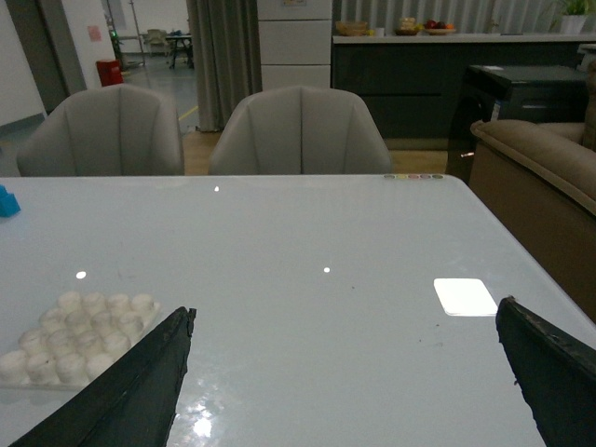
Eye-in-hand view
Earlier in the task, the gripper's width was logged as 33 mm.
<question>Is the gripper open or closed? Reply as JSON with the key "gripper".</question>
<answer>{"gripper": "open"}</answer>
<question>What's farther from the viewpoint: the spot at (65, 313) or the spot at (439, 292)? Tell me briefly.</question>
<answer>The spot at (439, 292).</answer>
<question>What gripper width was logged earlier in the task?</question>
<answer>The gripper width logged earlier was 33 mm.</answer>
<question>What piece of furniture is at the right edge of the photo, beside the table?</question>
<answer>A brown sofa</answer>
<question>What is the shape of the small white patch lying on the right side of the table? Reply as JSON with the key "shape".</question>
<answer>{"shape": "square"}</answer>
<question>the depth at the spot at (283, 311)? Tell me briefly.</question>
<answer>Close to 19.4 inches.</answer>
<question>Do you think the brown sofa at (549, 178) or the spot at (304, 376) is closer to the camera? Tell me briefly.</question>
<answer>Should be the spot at (304, 376).</answer>
